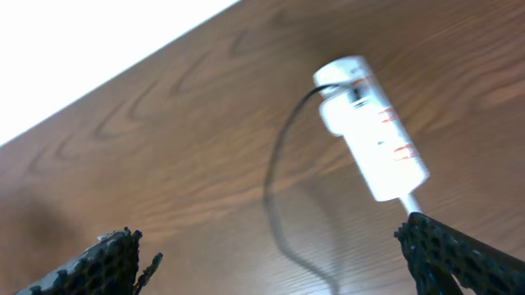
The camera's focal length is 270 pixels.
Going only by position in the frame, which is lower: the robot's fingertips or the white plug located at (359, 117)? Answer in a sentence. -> In the frame, the robot's fingertips appear lower than the white plug located at (359, 117).
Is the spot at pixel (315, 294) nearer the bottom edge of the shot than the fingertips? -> Yes.
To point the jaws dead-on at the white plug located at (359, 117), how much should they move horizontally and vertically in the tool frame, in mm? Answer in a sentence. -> Move the gripper 126 mm right and 37 mm down.
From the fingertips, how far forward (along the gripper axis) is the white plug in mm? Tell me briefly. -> 254 mm along the approach axis.
